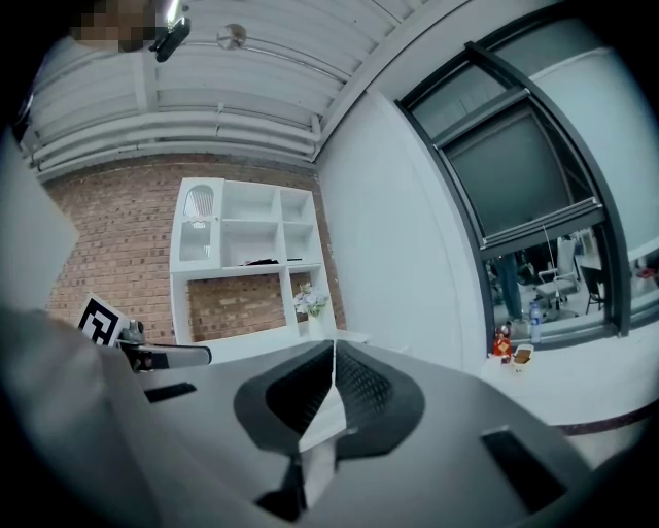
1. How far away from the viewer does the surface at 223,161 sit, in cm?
122.3 cm
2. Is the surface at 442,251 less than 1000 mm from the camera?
yes
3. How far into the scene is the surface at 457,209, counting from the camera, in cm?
75.4 cm
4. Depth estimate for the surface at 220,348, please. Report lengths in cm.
82.4 cm
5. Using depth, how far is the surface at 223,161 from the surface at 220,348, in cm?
167.6 cm
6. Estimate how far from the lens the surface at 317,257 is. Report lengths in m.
1.212 m
